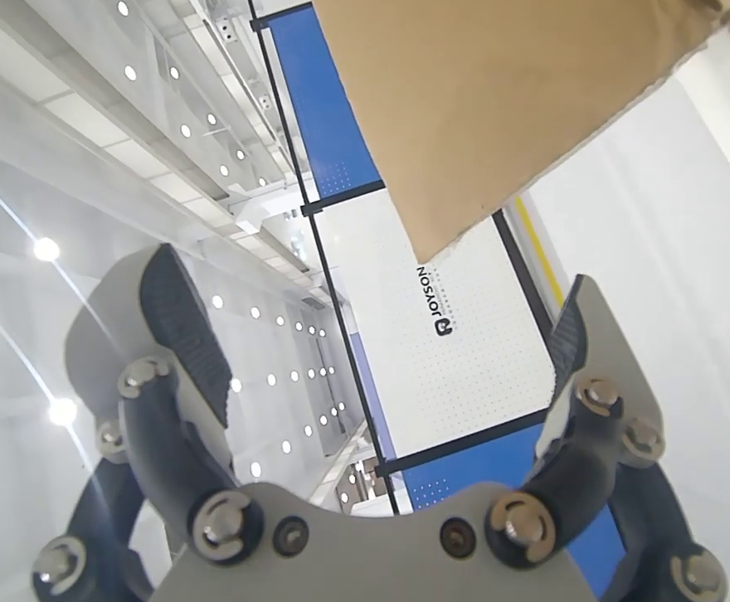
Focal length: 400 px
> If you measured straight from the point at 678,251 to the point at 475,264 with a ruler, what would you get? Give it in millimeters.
1137 mm
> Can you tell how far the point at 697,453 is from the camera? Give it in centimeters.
136.3 cm
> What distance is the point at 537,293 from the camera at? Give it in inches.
85.6 in
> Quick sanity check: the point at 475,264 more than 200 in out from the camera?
No
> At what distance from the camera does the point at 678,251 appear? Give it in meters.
1.116 m
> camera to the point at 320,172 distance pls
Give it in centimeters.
235.9 cm
